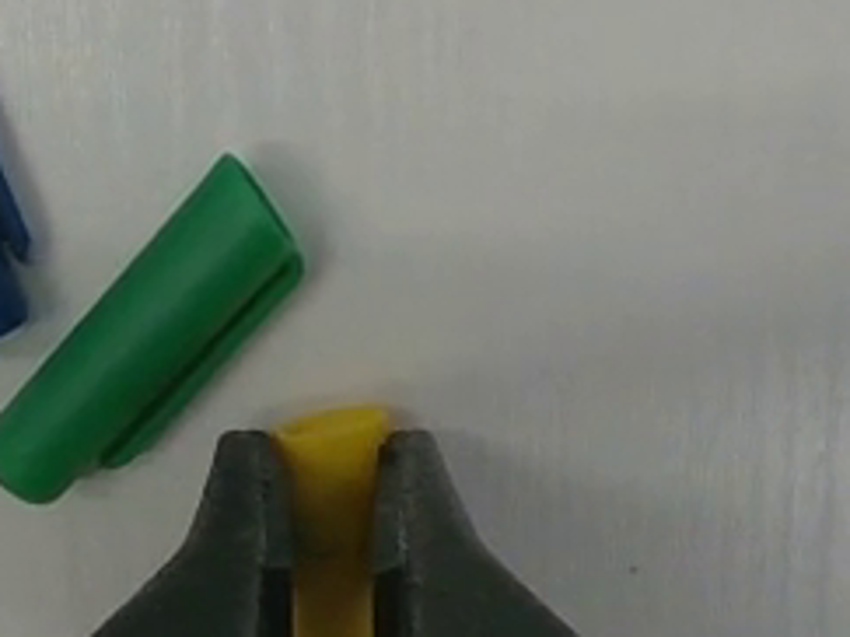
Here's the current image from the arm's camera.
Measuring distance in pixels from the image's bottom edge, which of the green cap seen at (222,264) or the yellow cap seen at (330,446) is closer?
the yellow cap

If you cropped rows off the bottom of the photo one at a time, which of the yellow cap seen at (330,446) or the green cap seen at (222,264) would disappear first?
the yellow cap

